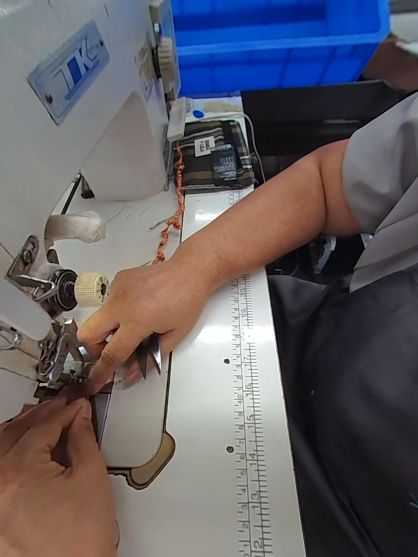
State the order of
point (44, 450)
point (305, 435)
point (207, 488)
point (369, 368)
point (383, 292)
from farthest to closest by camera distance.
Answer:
point (305, 435), point (383, 292), point (369, 368), point (207, 488), point (44, 450)

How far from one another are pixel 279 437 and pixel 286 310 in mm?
259

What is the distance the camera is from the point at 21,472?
125mm

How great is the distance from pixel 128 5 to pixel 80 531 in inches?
18.54

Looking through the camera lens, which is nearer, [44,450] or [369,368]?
[44,450]

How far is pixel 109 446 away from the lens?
0.20 m

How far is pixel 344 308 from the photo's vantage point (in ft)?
0.93

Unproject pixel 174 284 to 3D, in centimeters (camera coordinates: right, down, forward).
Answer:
(-3.2, 0.6, 21.6)

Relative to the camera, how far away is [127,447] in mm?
197

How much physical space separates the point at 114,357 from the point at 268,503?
16.1cm

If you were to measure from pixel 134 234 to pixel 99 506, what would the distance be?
27.8cm

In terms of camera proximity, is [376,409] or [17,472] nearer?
[17,472]

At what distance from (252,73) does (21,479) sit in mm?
732

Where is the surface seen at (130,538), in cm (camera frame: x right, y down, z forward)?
(-5.7, 18.8, 16.7)

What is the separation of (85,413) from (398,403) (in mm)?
249

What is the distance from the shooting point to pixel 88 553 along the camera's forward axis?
4.66 inches

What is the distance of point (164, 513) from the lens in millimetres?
174

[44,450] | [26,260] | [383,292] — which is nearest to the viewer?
[26,260]

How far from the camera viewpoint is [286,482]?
178mm

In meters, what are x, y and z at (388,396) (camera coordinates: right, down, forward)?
(0.143, 0.094, 0.184)

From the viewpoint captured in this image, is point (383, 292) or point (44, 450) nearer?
point (44, 450)

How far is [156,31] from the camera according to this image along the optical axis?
0.28m

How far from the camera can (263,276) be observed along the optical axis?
10.80 inches
